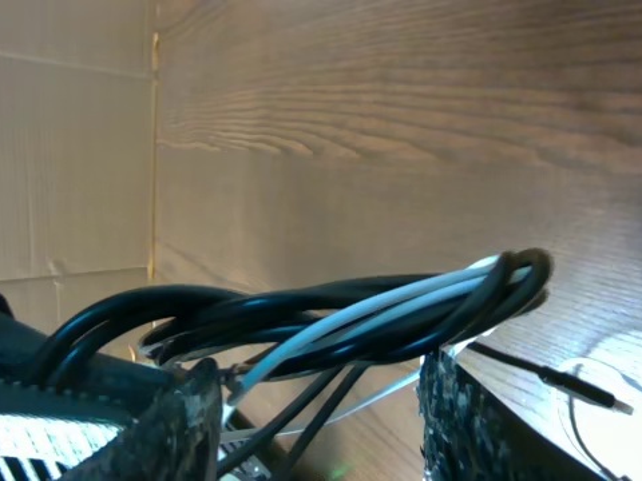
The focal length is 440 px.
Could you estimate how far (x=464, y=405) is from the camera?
7.2 centimetres

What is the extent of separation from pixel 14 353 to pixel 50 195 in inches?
31.24

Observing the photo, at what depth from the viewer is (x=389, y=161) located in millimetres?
388

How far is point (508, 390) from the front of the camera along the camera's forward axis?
0.313 metres

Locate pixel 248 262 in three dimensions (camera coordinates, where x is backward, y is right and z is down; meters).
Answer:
(-0.594, -0.100, 0.030)

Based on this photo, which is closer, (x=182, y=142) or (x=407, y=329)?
(x=407, y=329)

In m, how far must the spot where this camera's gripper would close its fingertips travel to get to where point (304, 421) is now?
0.456

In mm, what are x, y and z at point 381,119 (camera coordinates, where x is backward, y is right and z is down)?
(-393, 55, -109)

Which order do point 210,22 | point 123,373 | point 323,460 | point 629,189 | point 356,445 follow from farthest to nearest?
point 210,22 → point 323,460 → point 356,445 → point 629,189 → point 123,373

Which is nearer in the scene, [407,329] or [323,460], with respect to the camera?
[407,329]

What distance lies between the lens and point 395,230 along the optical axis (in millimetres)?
387

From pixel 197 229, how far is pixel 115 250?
0.250 metres

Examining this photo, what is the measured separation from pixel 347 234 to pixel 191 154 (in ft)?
1.305

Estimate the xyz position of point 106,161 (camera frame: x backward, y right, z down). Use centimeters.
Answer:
(-80.6, -40.7, -15.1)

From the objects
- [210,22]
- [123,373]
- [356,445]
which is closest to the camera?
[123,373]

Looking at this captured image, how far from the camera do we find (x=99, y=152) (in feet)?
2.616

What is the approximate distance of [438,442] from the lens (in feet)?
0.272

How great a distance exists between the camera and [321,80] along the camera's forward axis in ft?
1.485

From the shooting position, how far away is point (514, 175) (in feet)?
0.990

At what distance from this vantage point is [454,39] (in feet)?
1.089

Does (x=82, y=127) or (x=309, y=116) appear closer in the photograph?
(x=309, y=116)

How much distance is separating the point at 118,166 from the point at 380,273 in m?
0.635

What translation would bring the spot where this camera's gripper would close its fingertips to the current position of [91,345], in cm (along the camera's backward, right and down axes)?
(-0.3, -5.0, -1.0)

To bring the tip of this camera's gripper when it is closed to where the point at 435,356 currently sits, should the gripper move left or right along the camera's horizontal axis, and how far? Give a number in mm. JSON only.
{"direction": "right", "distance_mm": 27}

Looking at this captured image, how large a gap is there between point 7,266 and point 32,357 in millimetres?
816

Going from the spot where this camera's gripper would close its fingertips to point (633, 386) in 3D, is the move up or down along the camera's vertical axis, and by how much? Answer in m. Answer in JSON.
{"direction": "down", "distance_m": 0.051}

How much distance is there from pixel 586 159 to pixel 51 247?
2.751 feet
